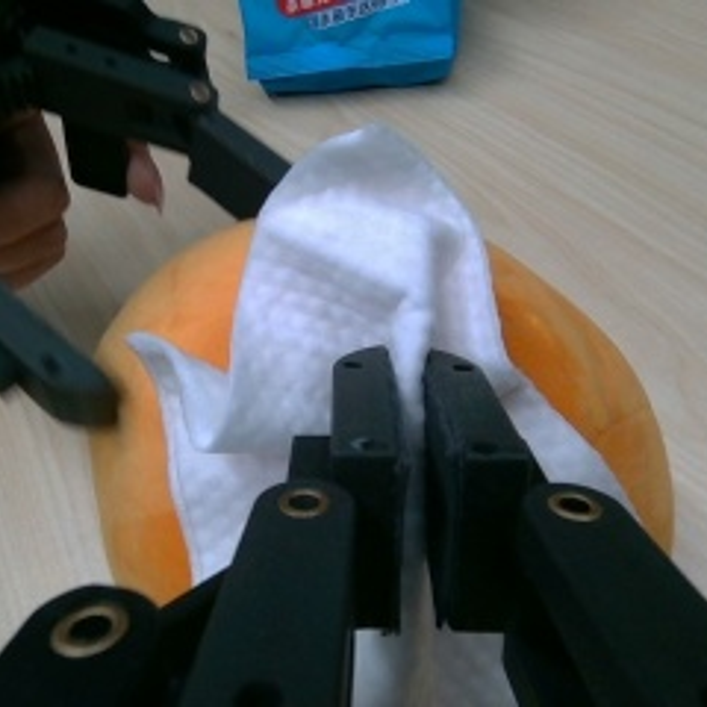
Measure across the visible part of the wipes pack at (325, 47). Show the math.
Physical size ≈ 10.8 cm
Opposite edges: (245, 47), (455, 47)
Apparent size = 455 - 245 = 210 px
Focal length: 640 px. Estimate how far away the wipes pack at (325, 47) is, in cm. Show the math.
Depth = focal length · physical size / apparent size = 640 · 10.8 / 210 = 32.9 cm
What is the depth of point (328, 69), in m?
0.334
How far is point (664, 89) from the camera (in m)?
0.315
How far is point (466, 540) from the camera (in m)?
0.074
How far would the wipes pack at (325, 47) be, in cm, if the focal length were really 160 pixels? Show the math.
Depth = focal length · physical size / apparent size = 160 · 10.8 / 210 = 8.2 cm
